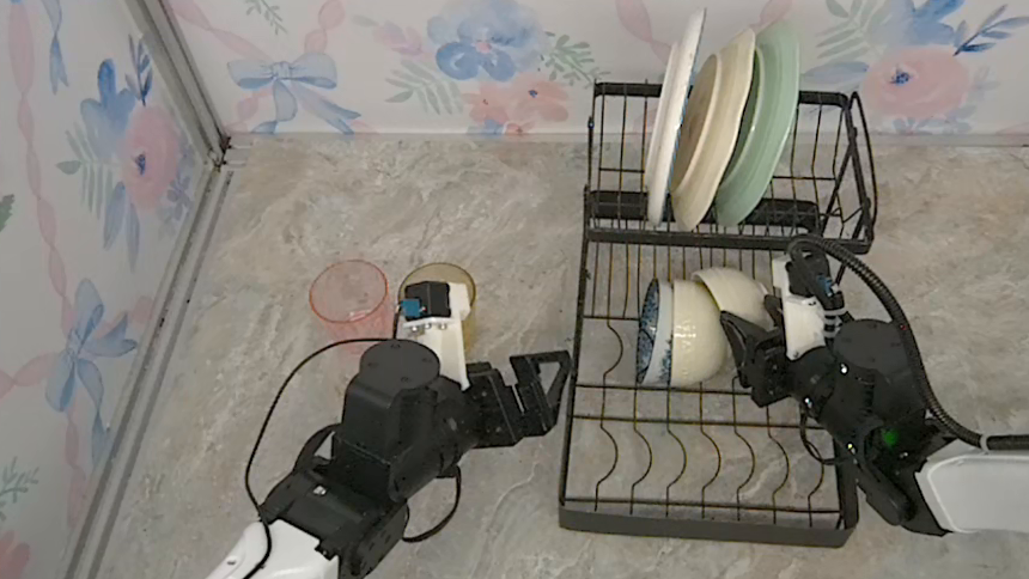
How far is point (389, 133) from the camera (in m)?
1.251
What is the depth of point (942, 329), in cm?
105.2
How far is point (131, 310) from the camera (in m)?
1.066
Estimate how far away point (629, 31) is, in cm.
113.5
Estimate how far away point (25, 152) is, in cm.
85.8
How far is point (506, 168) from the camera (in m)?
1.206
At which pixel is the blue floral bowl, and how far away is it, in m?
(653, 348), 0.906 m
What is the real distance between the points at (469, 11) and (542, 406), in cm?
57.6
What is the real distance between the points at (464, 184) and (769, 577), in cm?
61.4
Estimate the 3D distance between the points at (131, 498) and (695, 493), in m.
0.578
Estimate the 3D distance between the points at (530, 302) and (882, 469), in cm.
47.4
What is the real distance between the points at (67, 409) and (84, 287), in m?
0.128
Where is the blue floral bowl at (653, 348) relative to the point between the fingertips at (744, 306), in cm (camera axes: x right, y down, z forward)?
-9.4, 4.2, -0.9
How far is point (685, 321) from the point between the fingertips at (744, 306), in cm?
6.5
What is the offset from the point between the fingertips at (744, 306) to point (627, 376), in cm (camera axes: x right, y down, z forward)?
-11.7, 8.3, 7.3
